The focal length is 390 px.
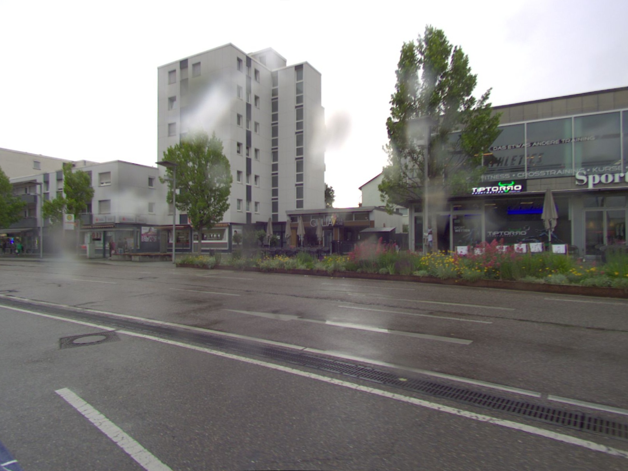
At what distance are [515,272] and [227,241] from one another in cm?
2973

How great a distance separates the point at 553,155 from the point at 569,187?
1.98 meters

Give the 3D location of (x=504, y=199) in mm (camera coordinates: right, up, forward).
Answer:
(10230, 1895, 21924)

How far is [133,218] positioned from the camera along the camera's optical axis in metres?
38.6

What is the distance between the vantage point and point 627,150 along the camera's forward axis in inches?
747

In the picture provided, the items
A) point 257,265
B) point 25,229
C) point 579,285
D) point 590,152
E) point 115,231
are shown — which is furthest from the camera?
point 25,229

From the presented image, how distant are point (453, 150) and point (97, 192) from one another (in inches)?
1366

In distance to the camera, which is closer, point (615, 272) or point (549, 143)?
point (615, 272)

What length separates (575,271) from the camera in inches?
405

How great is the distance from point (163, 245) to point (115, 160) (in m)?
9.86

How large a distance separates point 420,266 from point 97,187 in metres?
36.4

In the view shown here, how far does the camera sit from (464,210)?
870 inches

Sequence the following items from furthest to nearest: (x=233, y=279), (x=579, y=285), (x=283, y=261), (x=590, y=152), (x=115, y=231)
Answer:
1. (x=115, y=231)
2. (x=590, y=152)
3. (x=283, y=261)
4. (x=233, y=279)
5. (x=579, y=285)

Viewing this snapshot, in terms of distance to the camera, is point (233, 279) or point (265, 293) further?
point (233, 279)

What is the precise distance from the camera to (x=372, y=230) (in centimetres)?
3413

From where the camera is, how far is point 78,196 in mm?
32698

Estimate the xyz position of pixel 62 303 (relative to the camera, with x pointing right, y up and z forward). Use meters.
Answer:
(-5.95, -1.57, 8.86)

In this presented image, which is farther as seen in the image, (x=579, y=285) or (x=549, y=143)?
(x=549, y=143)

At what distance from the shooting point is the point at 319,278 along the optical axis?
45.6 feet

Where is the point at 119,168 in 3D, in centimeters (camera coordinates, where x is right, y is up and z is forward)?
(-1921, 643, 3741)

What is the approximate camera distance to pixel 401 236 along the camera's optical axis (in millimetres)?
36302

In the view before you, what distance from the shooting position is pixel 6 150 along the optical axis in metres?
54.0

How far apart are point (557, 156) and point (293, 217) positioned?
22.8 meters
